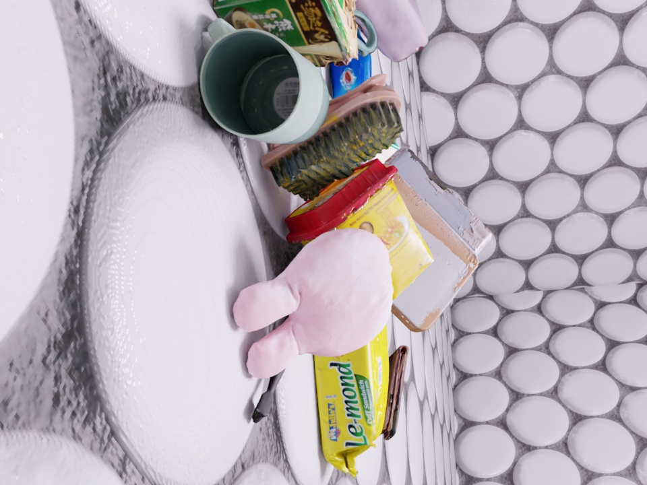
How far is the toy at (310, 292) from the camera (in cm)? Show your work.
Edge pixels: (234, 321), (391, 272)
Physical size across the view ≈ 14.6 cm
Size in pixels = √((391 − 234)² + (321 − 272)²) = 164 px
Focal length ≈ 620 px
Depth = focal length × physical size ÷ size in pixels = 620 × 14.6 ÷ 164 = 55.2 cm
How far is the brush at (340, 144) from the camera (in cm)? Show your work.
Edge pixels: (276, 183), (398, 95)
Physical size across the view ≈ 14.7 cm
Size in pixels = √((398 − 276)² + (183 − 95)²) = 150 px
Depth = focal length × physical size ÷ size in pixels = 620 × 14.7 ÷ 150 = 60.8 cm
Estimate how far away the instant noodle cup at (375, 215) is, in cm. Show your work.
Edge pixels: (323, 189), (399, 295)
Physical size across the view ≈ 13.8 cm
Size in pixels = √((399 − 323)² + (295 − 189)²) = 130 px
Depth = focal length × physical size ÷ size in pixels = 620 × 13.8 ÷ 130 = 65.8 cm
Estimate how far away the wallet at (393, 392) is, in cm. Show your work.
Edge pixels: (400, 345), (385, 439)
Physical size across the view ≈ 13.9 cm
Size in pixels = √((400 − 385)² + (439 − 345)²) = 95 px
Depth = focal length × physical size ÷ size in pixels = 620 × 13.9 ÷ 95 = 90.7 cm
